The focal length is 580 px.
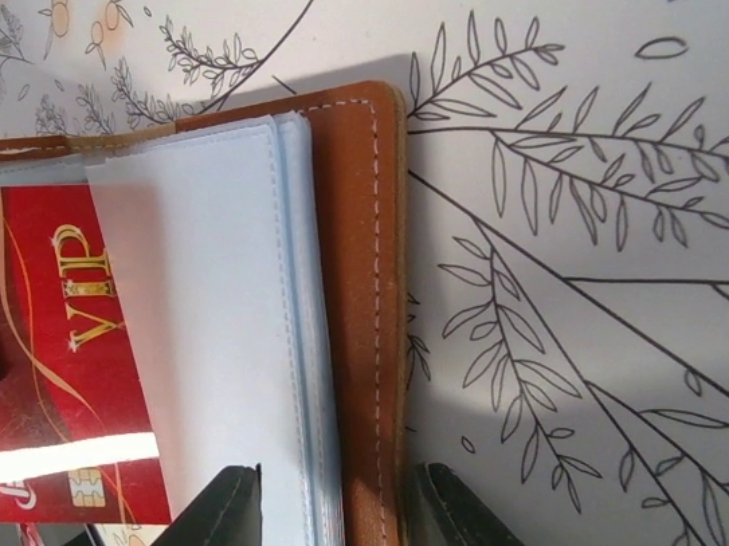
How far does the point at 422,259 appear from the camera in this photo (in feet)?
0.299

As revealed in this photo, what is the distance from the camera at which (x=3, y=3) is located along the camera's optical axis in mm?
182

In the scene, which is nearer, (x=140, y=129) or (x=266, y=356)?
(x=266, y=356)

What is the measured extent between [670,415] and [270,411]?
0.064 metres

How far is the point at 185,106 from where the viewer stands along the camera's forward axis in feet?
0.411

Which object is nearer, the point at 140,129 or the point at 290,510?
the point at 290,510

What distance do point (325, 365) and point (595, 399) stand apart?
4.2cm

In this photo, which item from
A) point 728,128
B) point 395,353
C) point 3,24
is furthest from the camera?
point 3,24

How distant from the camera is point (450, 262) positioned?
88 mm

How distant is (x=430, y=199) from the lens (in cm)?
8.9

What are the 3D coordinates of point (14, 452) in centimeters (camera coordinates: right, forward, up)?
(-8.7, 13.6, -4.5)

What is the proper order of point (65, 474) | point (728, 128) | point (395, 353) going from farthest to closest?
point (65, 474) → point (395, 353) → point (728, 128)

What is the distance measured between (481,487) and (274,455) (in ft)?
0.125

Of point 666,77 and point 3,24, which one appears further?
point 3,24

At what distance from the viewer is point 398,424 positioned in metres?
0.095

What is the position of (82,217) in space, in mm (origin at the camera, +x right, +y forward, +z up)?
(-61, 121, 12)

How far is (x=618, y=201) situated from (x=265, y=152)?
5.2 cm

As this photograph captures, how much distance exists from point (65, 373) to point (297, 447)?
0.064 metres

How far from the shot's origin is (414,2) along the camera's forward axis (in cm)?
8.6

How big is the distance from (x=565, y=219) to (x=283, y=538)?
0.253ft

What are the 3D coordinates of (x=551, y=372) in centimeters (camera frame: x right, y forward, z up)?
(2.5, 8.0, -1.4)

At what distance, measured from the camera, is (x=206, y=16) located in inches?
4.60

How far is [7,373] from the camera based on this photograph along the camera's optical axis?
0.130 metres
